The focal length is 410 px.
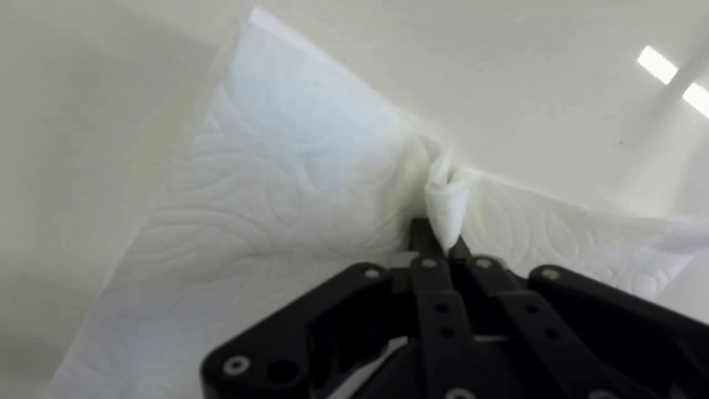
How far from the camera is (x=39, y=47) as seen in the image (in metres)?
0.134

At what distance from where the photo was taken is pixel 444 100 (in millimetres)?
163

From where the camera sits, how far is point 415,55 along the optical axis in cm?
15.6

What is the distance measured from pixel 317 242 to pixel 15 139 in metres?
0.115

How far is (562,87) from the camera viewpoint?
171 millimetres

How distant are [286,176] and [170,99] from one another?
52mm

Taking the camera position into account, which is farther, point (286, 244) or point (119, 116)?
point (286, 244)

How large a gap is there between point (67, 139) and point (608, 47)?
0.212 metres

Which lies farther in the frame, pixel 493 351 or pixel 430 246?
pixel 430 246

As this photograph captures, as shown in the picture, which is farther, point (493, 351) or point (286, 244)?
point (286, 244)

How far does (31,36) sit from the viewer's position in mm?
133

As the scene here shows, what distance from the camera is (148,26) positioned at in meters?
0.138

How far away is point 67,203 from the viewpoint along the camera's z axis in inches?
5.80

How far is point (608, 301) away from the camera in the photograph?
0.107 metres

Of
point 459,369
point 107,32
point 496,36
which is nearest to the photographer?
point 459,369

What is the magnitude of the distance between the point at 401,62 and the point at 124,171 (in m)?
0.110

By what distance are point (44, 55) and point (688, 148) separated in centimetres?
26.5

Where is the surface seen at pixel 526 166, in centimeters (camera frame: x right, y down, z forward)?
(7.4, -1.5, 17.7)

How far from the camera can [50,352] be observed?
0.530 feet

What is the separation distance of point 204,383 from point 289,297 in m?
0.113

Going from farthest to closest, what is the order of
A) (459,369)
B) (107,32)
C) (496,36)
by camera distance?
(496,36), (107,32), (459,369)

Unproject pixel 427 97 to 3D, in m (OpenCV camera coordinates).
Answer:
(0.028, -0.041, 0.161)

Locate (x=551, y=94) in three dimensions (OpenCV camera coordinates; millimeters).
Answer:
(82, -45, 171)
